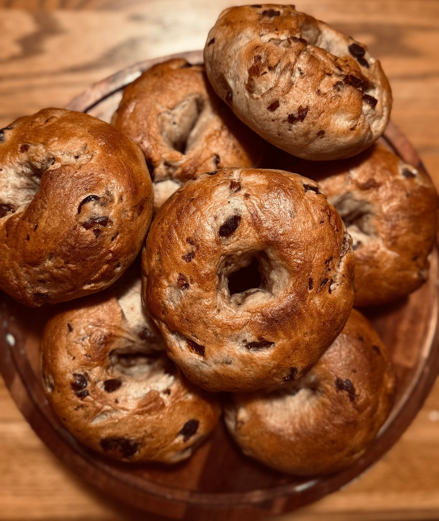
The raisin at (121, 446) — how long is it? About 1.9 cm.
